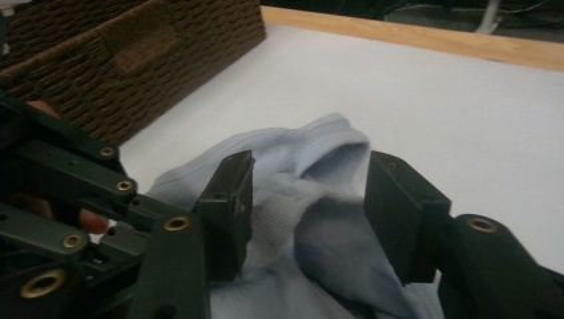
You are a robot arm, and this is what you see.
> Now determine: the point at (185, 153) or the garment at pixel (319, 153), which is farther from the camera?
the point at (185, 153)
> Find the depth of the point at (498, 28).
1.470 m
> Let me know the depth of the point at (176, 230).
0.066 m
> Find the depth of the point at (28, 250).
0.095 m
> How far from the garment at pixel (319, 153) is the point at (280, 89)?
0.172 m
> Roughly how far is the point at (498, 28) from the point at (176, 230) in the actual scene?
1.930 m
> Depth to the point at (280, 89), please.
0.364 m
